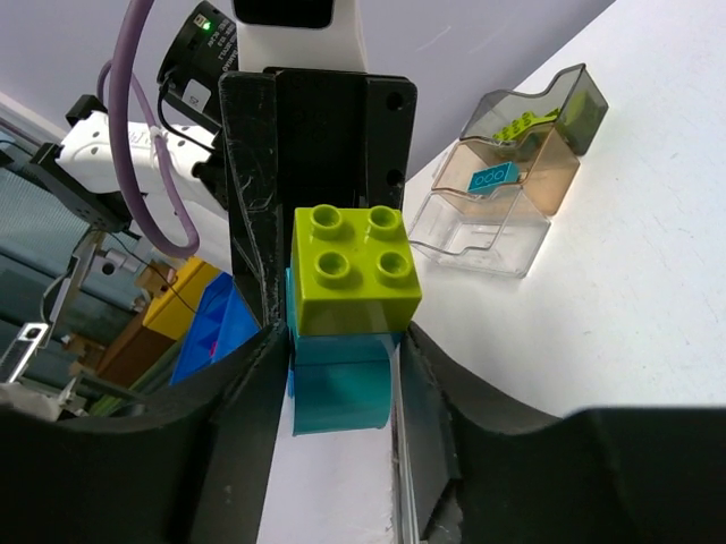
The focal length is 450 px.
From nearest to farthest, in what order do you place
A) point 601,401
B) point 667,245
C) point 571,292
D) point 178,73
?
point 178,73
point 601,401
point 667,245
point 571,292

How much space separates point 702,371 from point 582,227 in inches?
7.43

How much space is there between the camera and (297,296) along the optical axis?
11.8cm

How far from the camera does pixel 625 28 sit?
1.840ft

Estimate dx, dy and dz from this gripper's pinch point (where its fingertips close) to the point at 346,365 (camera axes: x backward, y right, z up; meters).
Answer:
(0.011, 0.001, -0.011)

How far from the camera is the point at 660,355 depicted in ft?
1.11

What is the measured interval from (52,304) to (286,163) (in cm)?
73.8

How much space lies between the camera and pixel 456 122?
0.77 meters

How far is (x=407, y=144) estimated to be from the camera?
0.635 ft

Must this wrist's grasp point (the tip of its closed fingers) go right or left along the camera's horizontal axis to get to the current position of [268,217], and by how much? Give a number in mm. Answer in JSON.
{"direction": "left", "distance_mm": 32}

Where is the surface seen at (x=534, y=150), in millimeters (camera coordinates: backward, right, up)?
(-532, 206, 155)

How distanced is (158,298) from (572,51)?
4.55 metres

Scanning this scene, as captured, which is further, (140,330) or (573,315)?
(140,330)

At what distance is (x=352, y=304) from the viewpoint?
0.11m

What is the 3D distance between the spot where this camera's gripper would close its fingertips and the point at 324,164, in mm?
91

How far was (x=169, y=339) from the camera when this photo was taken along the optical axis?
447.1 centimetres

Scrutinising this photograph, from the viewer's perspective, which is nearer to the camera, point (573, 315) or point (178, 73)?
point (178, 73)

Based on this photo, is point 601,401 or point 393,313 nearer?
point 393,313

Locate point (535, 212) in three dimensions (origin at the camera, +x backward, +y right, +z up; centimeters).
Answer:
(-47.6, 18.5, 7.1)

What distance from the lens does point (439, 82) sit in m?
0.72

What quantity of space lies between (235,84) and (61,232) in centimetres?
463.7

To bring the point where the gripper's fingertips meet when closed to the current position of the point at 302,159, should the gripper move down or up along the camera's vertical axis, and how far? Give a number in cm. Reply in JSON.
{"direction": "up", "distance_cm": 7.1}

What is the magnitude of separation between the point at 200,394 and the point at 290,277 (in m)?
0.06

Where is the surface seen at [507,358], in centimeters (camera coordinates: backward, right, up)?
(-44.5, 14.5, -8.0)

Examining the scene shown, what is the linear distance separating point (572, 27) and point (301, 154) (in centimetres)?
65.9

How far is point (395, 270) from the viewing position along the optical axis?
118 millimetres

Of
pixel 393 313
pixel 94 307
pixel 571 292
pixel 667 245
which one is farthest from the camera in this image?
pixel 94 307
